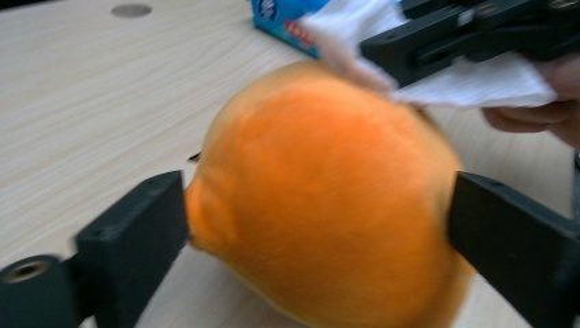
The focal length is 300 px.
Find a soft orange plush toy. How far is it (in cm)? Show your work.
Position in the image: (319, 190)
Edge pixels: (205, 141), (471, 270)
Size in pixels = √((471 − 205)² + (270 − 141)²) = 296 px
Real size ≈ 9.8 cm
Depth = focal length × real size ÷ size in pixels = 300 × 9.8 ÷ 296 = 9.9 cm
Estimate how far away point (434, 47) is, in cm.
11.2
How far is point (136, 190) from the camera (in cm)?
7.7
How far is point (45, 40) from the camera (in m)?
0.32
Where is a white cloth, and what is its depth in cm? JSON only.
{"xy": [502, 81], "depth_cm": 11.7}
